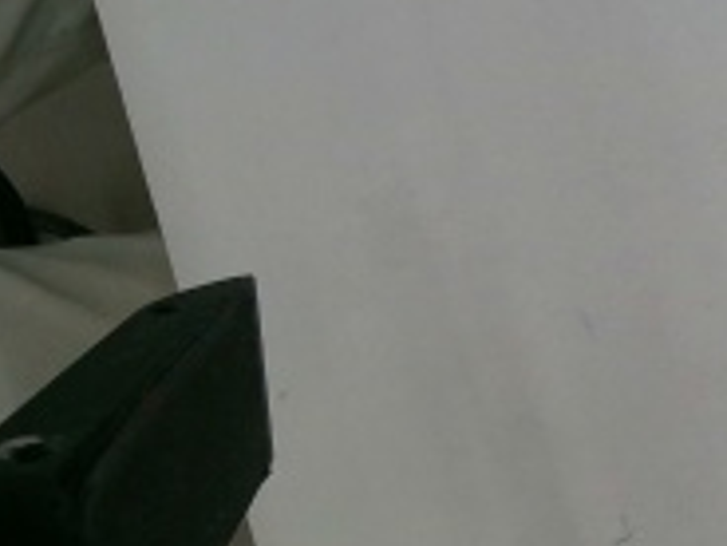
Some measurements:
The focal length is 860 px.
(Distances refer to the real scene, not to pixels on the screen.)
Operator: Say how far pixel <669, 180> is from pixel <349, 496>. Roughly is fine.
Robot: 0.14m
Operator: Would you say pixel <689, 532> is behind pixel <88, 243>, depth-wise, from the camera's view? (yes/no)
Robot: no
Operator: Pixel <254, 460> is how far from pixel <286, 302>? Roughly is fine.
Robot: 0.17m
